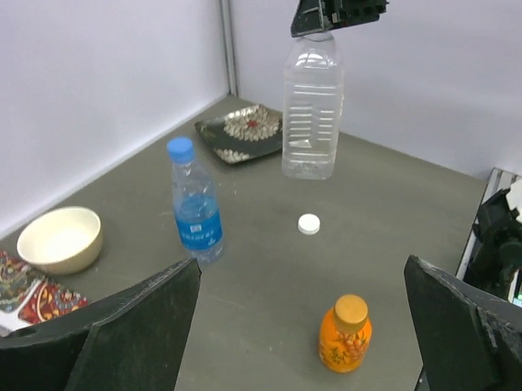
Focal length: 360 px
Going straight to the orange bottle near (345, 329) from the blue cap near (180, 146), does the wrist move toward the image's left or right side?
Options: right | left
right
Sweeping a ruler's edge top-to-bottom across the picture, which object does it meet first, the blue-tinted bottle near (196, 211) or the orange bottle near (345, 329)?
Options: the orange bottle | the blue-tinted bottle
the blue-tinted bottle
Suppose a sheet of paper hides the photo's left half. Would most of the blue cap near (180, 146) be hidden?
Options: no | yes
yes
Suppose the image is a map with north at the top. Is the blue-tinted bottle near (196, 211) north of the orange bottle near (345, 329)?
Options: yes | no
yes
If a slot were just wide enough for the blue cap near (180, 146) to pass through, could the blue-tinted bottle near (196, 211) pass through it too?
Options: yes | no
no
Reading the image from its left edge, does the orange bottle near (345, 329) come later than the blue-tinted bottle near (196, 211)?
Options: yes | no
yes
